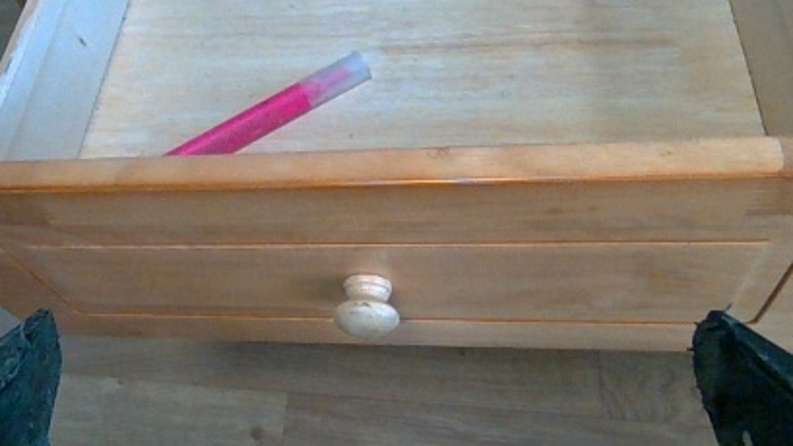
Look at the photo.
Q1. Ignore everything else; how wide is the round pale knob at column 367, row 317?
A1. 2.0 cm

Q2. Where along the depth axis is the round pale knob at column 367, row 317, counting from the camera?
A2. 28.4 cm

